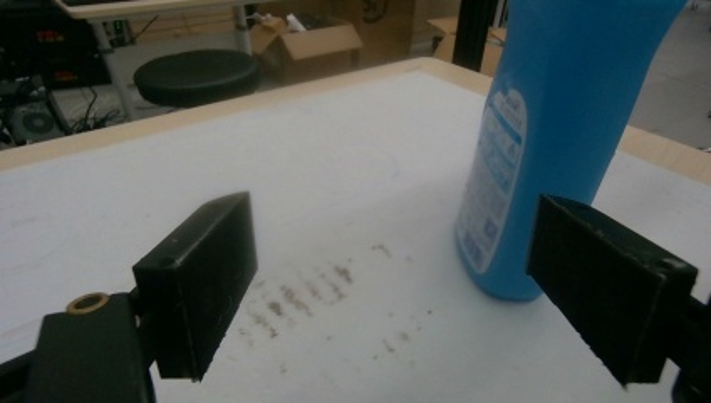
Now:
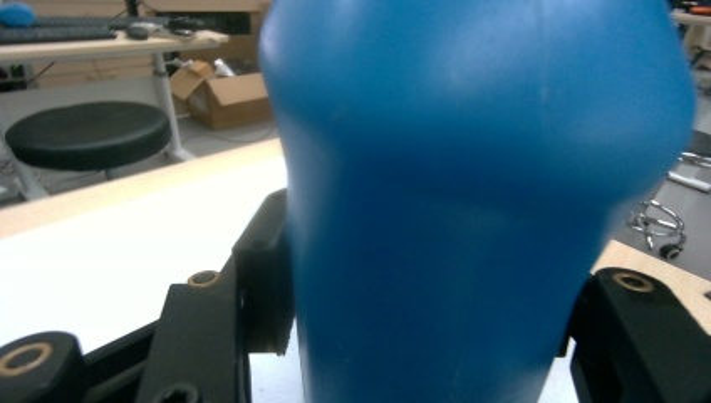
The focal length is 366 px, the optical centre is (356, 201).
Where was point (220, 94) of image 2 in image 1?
[292, 49]
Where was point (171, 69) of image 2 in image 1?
[250, 24]
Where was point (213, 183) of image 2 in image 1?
[331, 96]
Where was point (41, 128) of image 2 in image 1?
[159, 71]
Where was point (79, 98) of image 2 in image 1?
[173, 52]
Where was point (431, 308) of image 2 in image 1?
[587, 33]
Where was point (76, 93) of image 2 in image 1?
[170, 47]
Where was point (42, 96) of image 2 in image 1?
[144, 51]
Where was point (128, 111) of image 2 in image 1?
[224, 58]
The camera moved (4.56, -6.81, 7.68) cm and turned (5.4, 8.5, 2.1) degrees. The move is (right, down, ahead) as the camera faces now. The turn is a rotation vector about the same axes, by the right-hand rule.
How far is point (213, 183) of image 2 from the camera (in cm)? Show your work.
Match in image 1: (331, 96)
Lens distortion: small
Without the rotation = (331, 96) rotated by (-5.4, -8.5, -2.1) degrees = (273, 133)
Disparity in x = 273 - 213 = 60 px
Pixels from centre = 273 - 356 = -83 px
Depth = (focal length × move right - pixels from centre × move ahead) / disparity = (366 × 4.56 - (-83) × 7.68) / 60 = (1668.96 - (-637.44)) / 60 = 2306.4 / 60 = 38.4 cm
